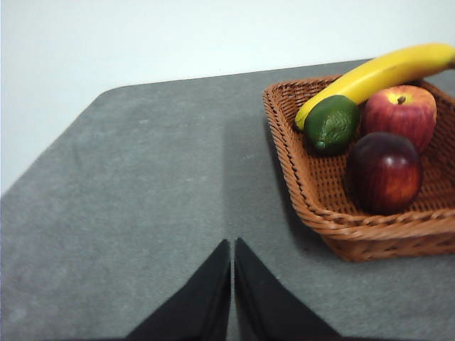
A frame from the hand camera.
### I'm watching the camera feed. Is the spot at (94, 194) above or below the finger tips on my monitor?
above

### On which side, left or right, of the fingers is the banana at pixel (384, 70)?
right

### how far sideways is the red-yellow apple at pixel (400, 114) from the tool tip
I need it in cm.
15.7 right

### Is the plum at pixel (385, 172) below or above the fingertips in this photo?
above

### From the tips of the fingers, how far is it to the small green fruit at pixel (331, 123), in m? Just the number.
0.254

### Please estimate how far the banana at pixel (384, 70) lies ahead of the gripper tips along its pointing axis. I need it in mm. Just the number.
299

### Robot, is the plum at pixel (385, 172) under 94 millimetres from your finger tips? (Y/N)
N

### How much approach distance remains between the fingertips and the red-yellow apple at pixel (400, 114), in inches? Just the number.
7.9

